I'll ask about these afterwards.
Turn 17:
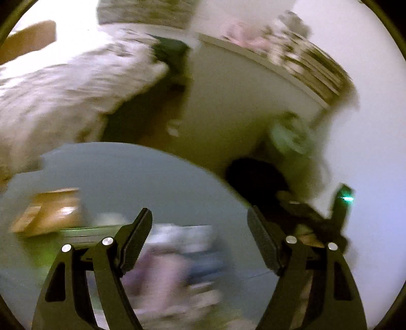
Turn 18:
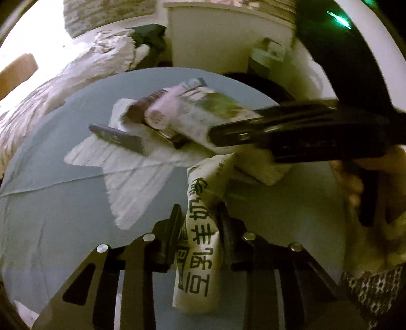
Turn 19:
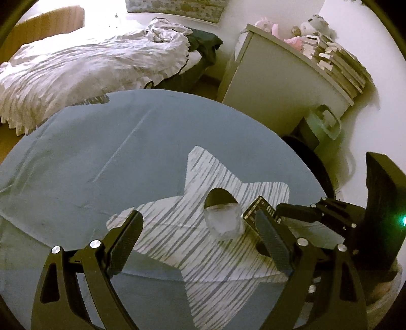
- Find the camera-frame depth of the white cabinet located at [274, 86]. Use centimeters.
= 52.5
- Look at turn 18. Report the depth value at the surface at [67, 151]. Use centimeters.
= 15.7
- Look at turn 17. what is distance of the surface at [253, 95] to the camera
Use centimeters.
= 51.8
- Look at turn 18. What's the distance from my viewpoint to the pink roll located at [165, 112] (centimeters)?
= 14.4
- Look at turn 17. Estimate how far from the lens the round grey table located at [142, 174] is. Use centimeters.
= 23.4
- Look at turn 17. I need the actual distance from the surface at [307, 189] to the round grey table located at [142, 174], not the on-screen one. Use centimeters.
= 65.5
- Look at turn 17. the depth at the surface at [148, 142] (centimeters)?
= 98.2
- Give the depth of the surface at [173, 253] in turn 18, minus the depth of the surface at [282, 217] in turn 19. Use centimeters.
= -9.5
